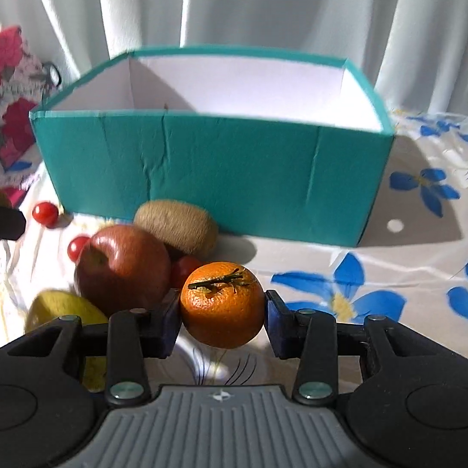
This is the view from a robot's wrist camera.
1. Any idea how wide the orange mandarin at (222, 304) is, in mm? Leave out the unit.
32
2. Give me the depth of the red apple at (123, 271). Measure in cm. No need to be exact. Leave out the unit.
19
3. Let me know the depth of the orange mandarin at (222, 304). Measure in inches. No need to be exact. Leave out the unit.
4
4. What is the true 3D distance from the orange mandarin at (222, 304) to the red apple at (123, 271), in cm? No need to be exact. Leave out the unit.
10
